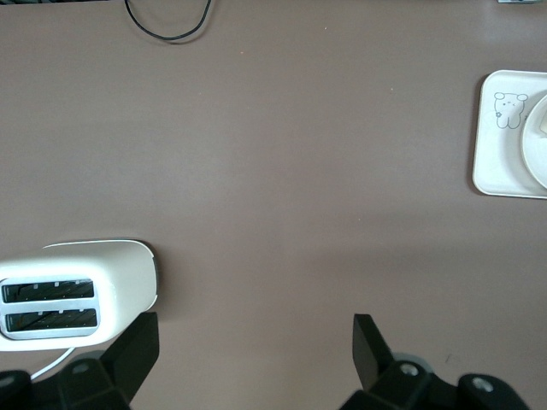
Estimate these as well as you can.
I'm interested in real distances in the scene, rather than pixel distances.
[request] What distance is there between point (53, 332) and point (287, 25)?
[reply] Roughly 24.4 inches in a straight line.
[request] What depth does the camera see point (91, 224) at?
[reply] I'd estimate 23.8 inches.
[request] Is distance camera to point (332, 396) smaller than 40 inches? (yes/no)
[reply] Yes
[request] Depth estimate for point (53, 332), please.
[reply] That's 18.6 inches.
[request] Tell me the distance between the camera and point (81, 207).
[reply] About 23.8 inches from the camera.
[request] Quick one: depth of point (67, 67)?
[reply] 23.2 inches.
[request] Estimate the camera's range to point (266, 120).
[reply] About 23.4 inches.
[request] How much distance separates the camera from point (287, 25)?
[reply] It's 23.0 inches away.
